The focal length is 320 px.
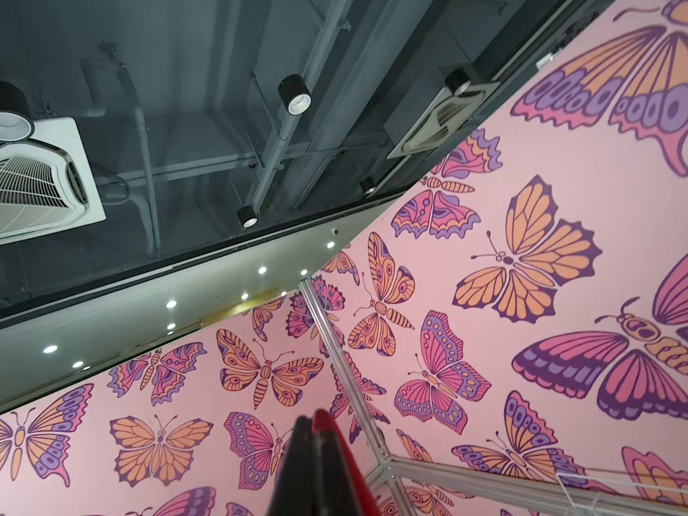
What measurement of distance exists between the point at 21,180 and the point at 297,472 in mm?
2103

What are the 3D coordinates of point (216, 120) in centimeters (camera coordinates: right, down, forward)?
(-119.0, -118.4, 282.8)

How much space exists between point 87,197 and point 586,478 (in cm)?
234.8

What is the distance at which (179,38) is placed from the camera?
209.2 centimetres

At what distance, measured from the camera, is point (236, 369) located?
0.876m

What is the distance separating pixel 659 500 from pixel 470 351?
0.281 meters

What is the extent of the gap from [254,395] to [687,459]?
0.801m

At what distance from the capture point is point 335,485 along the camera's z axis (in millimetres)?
69

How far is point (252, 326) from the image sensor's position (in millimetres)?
941

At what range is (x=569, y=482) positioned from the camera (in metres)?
0.571

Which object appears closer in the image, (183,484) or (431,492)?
(183,484)

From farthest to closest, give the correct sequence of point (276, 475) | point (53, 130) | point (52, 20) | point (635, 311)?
point (52, 20)
point (53, 130)
point (276, 475)
point (635, 311)

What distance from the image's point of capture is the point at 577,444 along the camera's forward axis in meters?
0.544

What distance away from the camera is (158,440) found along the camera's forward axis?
73.4 centimetres

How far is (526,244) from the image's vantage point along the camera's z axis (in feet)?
1.705

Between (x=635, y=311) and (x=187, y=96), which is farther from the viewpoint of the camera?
(x=187, y=96)

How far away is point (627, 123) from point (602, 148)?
3.1 centimetres

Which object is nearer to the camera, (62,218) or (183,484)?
(183,484)

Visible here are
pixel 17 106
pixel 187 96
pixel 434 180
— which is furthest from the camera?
pixel 187 96

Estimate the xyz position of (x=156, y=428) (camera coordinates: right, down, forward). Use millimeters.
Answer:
(-456, 384, 740)

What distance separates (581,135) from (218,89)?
9.513ft

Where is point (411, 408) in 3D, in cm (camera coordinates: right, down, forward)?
(16.3, 35.0, 83.2)

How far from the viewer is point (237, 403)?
843 mm
